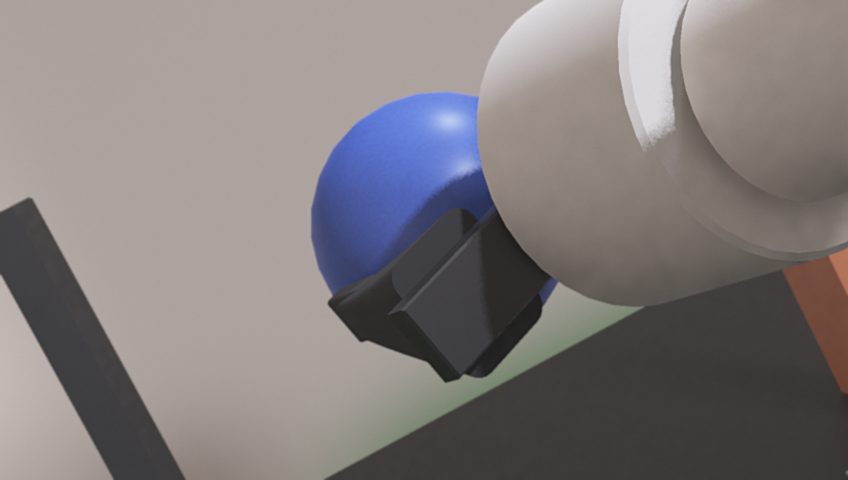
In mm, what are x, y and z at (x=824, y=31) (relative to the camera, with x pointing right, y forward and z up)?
(55, 245, 29)

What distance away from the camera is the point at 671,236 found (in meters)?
0.282

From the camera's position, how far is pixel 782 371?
3.784m

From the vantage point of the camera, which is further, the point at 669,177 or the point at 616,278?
the point at 616,278

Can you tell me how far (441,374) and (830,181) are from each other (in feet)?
0.250

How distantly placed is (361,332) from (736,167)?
0.354 ft

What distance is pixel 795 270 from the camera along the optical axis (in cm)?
334.2

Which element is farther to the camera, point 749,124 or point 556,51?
point 556,51

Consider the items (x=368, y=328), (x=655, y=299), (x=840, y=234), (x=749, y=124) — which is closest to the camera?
(x=749, y=124)

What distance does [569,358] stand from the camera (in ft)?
15.882

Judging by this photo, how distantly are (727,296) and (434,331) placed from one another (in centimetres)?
440.8

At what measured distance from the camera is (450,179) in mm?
357

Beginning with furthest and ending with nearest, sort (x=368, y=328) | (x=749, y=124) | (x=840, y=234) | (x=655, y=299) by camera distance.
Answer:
(x=368, y=328), (x=655, y=299), (x=840, y=234), (x=749, y=124)

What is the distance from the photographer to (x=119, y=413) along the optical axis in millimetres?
2207

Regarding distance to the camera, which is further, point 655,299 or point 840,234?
point 655,299

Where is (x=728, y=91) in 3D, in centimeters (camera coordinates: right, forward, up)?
(4.6, 26.5, 2.2)

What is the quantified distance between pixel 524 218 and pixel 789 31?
0.226 feet

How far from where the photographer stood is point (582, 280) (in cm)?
30.8

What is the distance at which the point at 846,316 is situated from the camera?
10.423ft

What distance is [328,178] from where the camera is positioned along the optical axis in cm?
37.2

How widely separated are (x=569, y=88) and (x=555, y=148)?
11 millimetres

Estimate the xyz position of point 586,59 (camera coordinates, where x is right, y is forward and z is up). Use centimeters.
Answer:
(2.6, 28.1, 2.9)

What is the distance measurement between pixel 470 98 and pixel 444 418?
454.6 centimetres
